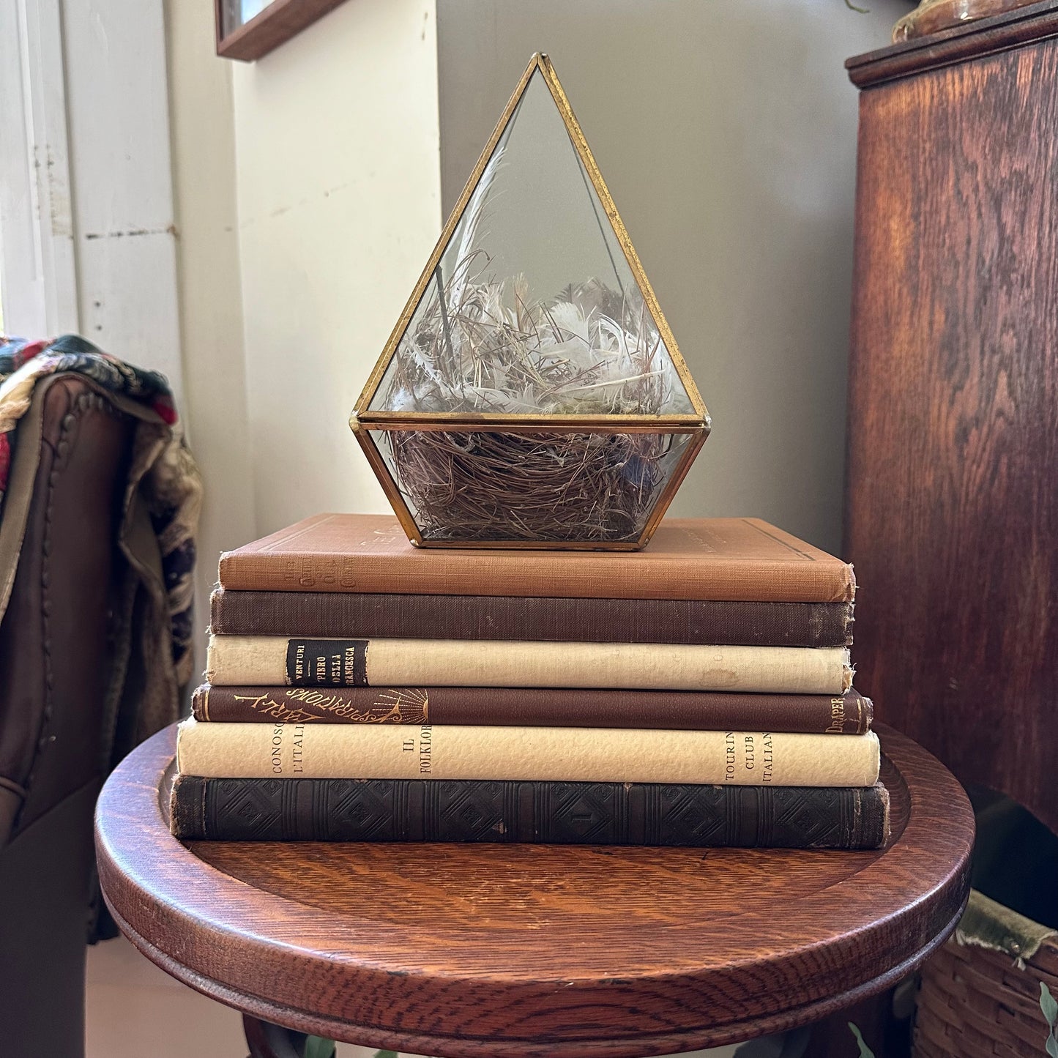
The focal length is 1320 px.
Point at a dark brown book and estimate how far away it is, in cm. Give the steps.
Location: (525, 813)
Edge pixels: (176, 807), (884, 818)
Span in the image = √((884 − 176)² + (818 − 807)²) = 708 px
True span ≈ 26.0 cm
Distance = focal length × true span ÷ span in the image = 1320 × 26.0 ÷ 708 = 48.5 cm
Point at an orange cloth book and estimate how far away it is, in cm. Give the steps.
Location: (543, 572)
Edge pixels: (220, 562), (850, 567)
Span in the image = √((850 − 220)² + (567 − 562)²) = 630 px
True span ≈ 23.4 cm
Distance = focal length × true span ÷ span in the image = 1320 × 23.4 ÷ 630 = 49.0 cm
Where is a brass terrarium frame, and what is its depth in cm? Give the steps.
Location: (531, 421)
Edge pixels: (510, 544), (553, 66)
Span in the image = √((553 − 510)² + (544 − 66)²) = 480 px
True span ≈ 18.7 cm
Distance = focal length × true span ÷ span in the image = 1320 × 18.7 ÷ 480 = 51.4 cm
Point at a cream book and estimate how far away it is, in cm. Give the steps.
Location: (520, 756)
Edge pixels: (177, 751), (875, 762)
Span in the image = √((875 − 177)² + (762 − 751)²) = 698 px
True span ≈ 25.5 cm
Distance = focal length × true span ÷ span in the image = 1320 × 25.5 ÷ 698 = 48.2 cm
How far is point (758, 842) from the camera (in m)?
0.486
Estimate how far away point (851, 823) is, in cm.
48.3
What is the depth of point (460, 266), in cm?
53.3
